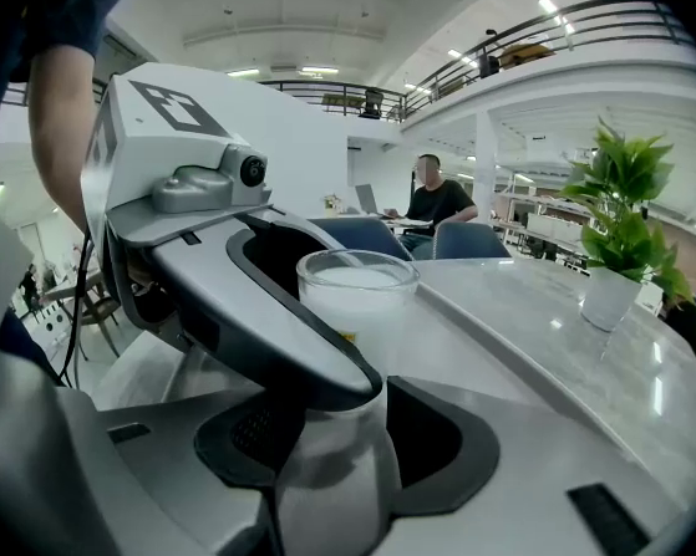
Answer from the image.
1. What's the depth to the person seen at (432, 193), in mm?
1462
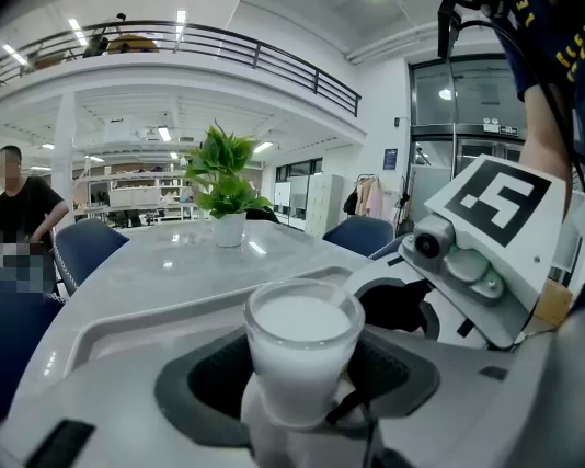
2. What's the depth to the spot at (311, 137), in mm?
4332
